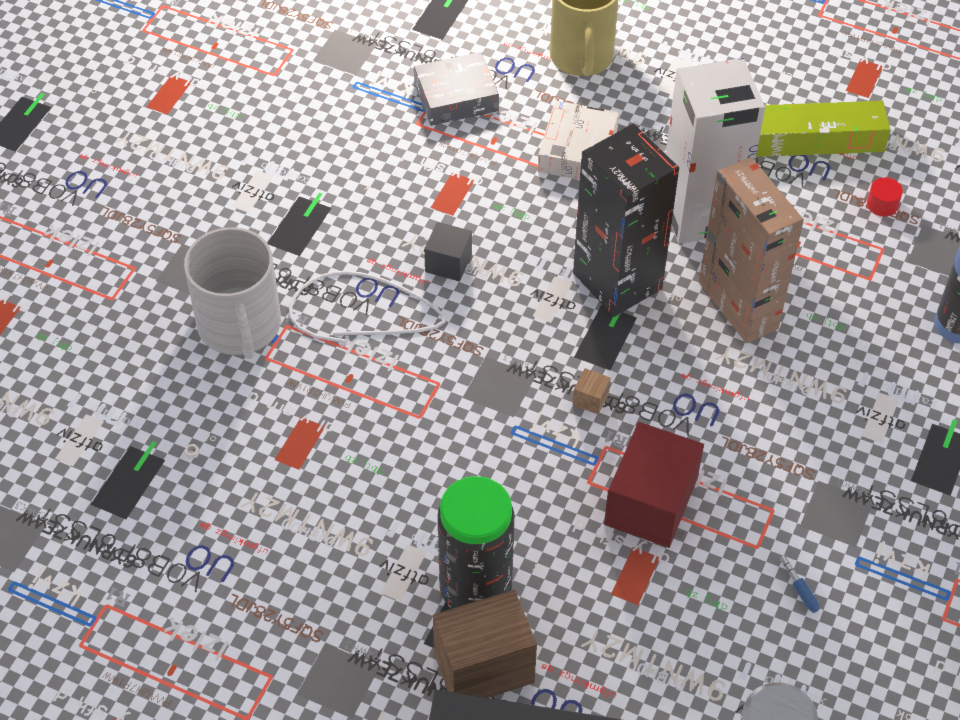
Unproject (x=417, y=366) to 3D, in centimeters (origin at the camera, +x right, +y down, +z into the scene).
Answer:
(-6.5, 0.7, 188.4)

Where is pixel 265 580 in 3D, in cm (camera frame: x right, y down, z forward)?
(-20.6, 21.2, 173.7)

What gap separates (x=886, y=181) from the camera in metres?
2.000

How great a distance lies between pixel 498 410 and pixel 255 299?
0.271m

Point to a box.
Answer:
[624,218]

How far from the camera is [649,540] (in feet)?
5.781

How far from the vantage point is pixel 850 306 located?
76.07 inches

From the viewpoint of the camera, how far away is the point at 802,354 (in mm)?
1895

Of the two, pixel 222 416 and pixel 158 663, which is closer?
pixel 158 663

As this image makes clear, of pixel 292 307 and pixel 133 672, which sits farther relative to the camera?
pixel 292 307

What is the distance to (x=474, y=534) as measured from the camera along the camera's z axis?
62.77 inches

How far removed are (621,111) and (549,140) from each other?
116mm

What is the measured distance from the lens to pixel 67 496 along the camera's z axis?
5.876ft

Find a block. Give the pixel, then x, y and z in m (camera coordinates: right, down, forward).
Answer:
(485,646), at (0.005, 0.255, 1.610)

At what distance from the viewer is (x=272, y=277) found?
6.049ft

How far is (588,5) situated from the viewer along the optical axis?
7.004 ft

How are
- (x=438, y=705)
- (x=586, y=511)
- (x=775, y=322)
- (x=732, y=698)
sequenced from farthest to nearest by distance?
(x=775, y=322) → (x=586, y=511) → (x=732, y=698) → (x=438, y=705)

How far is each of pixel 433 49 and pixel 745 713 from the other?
1.097 metres

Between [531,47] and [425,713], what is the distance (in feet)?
2.829
